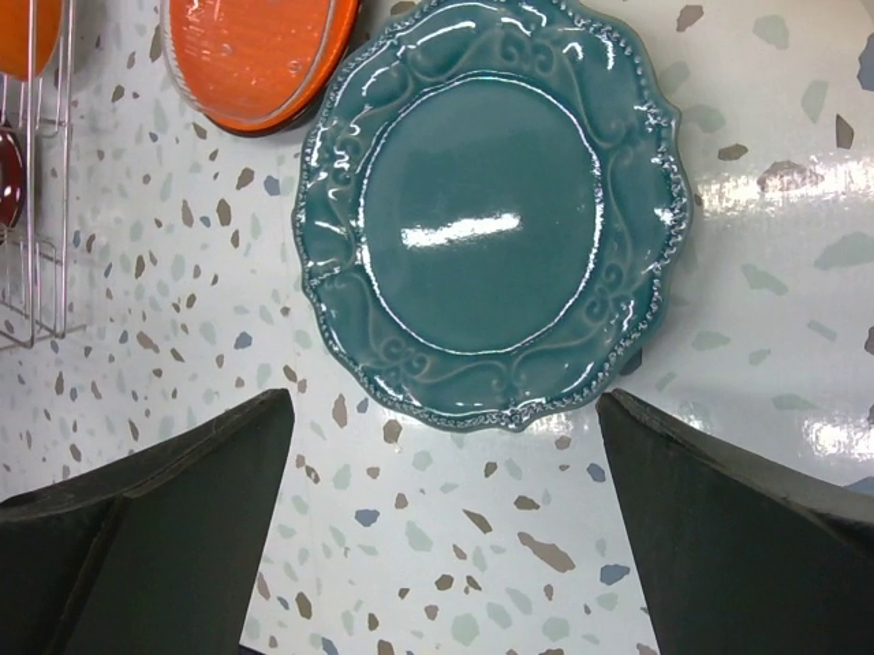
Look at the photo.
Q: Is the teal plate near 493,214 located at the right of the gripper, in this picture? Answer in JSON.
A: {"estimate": true}
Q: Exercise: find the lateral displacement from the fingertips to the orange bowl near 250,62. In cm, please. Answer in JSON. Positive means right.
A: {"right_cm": -11.4}
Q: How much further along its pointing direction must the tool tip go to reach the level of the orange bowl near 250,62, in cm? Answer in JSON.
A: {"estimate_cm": 24.0}
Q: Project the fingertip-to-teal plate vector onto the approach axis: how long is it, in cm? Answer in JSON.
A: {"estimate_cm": 12.8}
